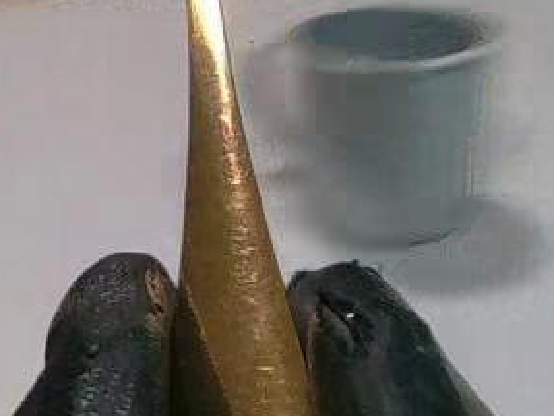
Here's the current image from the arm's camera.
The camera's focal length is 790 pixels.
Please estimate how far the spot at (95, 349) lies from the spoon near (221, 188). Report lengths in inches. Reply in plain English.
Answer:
Roughly 1.4 in in a straight line.
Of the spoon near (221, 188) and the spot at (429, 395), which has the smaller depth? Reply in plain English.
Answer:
The spot at (429, 395), I think.
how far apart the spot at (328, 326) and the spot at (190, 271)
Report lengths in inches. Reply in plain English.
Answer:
Just about 0.9 in.
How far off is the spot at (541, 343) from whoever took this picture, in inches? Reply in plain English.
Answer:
Roughly 11.0 in from the viewpoint.
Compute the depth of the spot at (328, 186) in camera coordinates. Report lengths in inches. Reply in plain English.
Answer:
That's 12.5 in.
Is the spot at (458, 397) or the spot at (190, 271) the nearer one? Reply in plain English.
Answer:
the spot at (458, 397)
